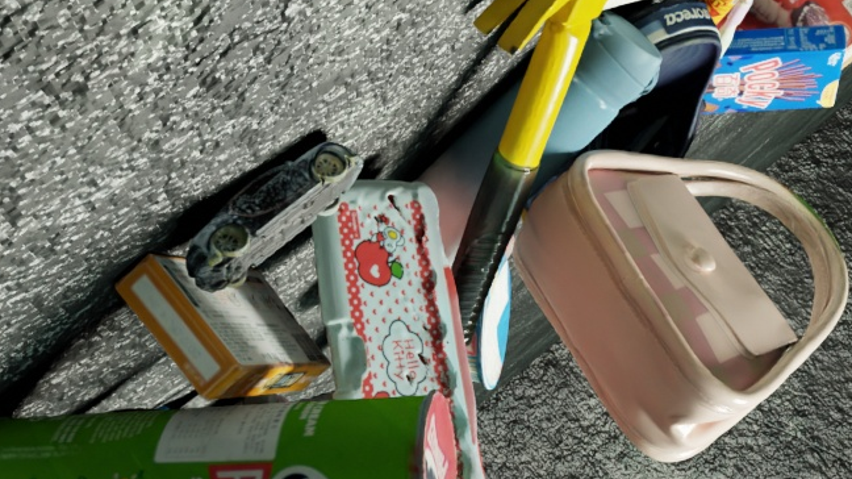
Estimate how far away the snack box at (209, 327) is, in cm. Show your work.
Edges: (155, 253), (268, 396)
Real size parallel to the image plane ≈ 9.8 cm
Size in the image = √((268 − 155)² + (396 − 253)²) = 182 px
Focal length ≈ 1210 px
Distance from the camera = focal length × real size / size in the image = 1210 × 9.8 / 182 = 65.2 cm
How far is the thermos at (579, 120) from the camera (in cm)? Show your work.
Edges: (439, 226), (657, 49)
Real size parallel to the image plane ≈ 18.5 cm
Size in the image = √((657 − 439)² + (226 − 49)²) = 281 px
Distance from the camera = focal length × real size / size in the image = 1210 × 18.5 / 281 = 79.7 cm
